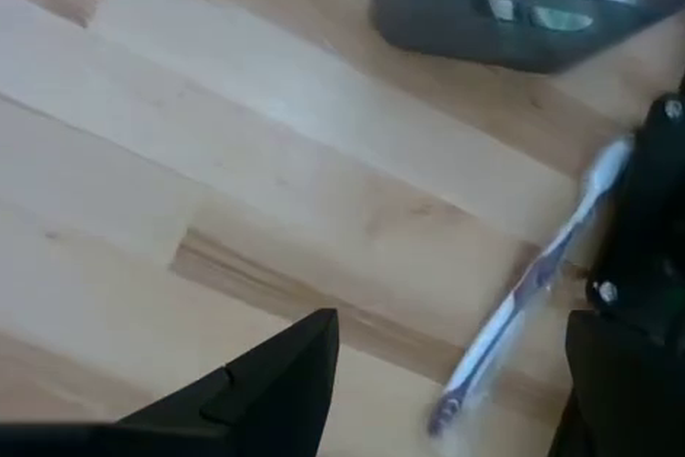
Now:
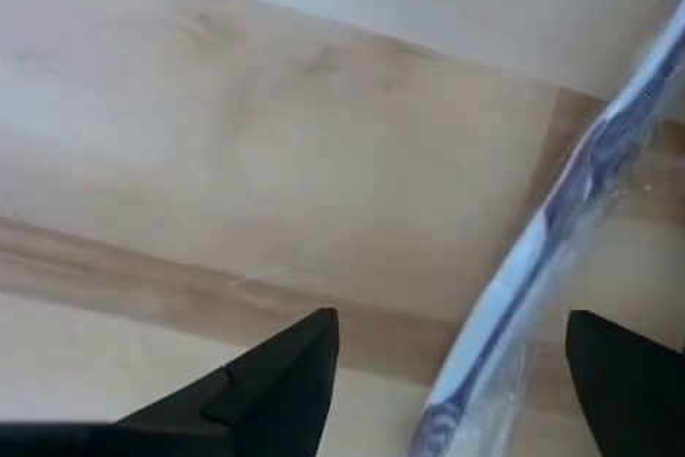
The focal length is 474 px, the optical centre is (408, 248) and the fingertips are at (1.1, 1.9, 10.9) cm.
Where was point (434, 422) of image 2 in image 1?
[446, 404]
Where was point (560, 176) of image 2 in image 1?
[522, 277]
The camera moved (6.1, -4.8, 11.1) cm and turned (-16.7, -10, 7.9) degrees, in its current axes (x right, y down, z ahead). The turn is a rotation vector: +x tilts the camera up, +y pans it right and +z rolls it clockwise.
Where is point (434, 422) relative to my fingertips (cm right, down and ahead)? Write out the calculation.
In image 1: (446, 404)
Lens distortion: small
Corrected for the turn = (446, 404) rotated by (16.7, 10, -7.9) degrees = (539, 251)
Parallax in y = 251 - 422 = -171 px
Pixels from centre = 251 - 248 = 3 px
Depth = (focal length × move down - pixels from centre × move ahead) / parallax = (474 × (-4.8) - 3 × 11.1) / (-171) = (-2275.2 - 33.3) / (-171) = -2308.5 / (-171) = 13.5 cm
Right of the camera = (x - centre x) × depth / focal length = (434 - 408) × 13.5 / 474 = 0.7 cm
Down from the camera = (y - centre y) × depth / focal length = (422 - 248) × 13.5 / 474 = 5.0 cm
From the fingertips = (right, down, depth) - fingertips = (0.7, 5.0, 13.5) - (1.1, 1.9, 10.9) = (-0.4, 3.1, 2.6) cm
Is that point where the fingertips would close? no
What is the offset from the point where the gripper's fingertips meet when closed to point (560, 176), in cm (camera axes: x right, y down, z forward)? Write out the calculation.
In image 1: (522, 277)
Lens distortion: small
Corrected for the turn = (522, 277) rotated by (16.7, 10, -7.9) degrees = (613, 110)
Parallax in y = 110 - 176 = -66 px
Pixels from centre = 110 - 248 = -138 px
Depth = (focal length × move down - pixels from centre × move ahead) / parallax = (474 × (-4.8) - (-138) × 11.1) / (-66) = (-2275.2 - (-1531.8)) / (-66) = -743.4 / (-66) = 11.3 cm
Right of the camera = (x - centre x) × depth / focal length = (560 - 408) × 11.3 / 474 = 3.6 cm
Down from the camera = (y - centre y) × depth / focal length = (176 - 248) × 11.3 / 474 = -1.7 cm
From the fingertips = (right, down, depth) - fingertips = (3.6, -1.7, 11.3) - (1.1, 1.9, 10.9) = (2.5, -3.6, 0.4) cm
Is that point where the fingertips would close? no
